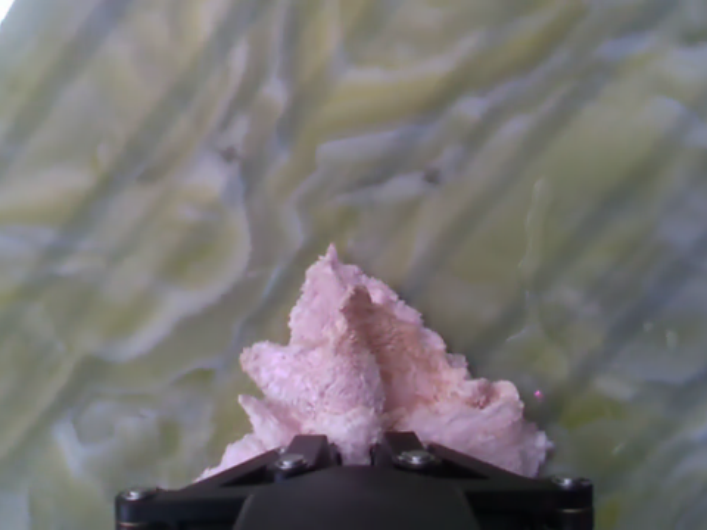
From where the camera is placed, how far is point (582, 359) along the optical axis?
0.275m

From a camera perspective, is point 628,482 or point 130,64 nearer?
point 130,64

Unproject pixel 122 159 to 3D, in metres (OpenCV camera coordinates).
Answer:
(-0.091, -0.042, 0.265)

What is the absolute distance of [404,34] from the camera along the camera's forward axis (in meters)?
0.254

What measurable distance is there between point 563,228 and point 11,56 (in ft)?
0.741

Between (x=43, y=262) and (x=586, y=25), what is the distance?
0.233 m

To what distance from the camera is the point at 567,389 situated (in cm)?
27.7

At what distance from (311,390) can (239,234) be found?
9.4 cm

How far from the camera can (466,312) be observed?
0.895 feet

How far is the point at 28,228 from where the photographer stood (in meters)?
0.271

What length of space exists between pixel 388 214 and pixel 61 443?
0.168m

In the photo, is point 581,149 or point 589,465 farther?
point 589,465

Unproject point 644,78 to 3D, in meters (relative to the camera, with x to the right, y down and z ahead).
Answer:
(0.112, -0.072, 0.254)

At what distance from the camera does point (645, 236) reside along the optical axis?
0.265 m

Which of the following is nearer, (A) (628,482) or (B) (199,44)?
(B) (199,44)

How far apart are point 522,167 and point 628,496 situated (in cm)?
14.9

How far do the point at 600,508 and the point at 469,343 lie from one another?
9.3cm

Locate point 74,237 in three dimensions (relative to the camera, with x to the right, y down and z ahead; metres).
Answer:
(-0.112, -0.011, 0.271)

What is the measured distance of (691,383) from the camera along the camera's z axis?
276 millimetres

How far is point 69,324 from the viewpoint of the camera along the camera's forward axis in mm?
277

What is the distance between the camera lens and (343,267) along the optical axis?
26.1 cm
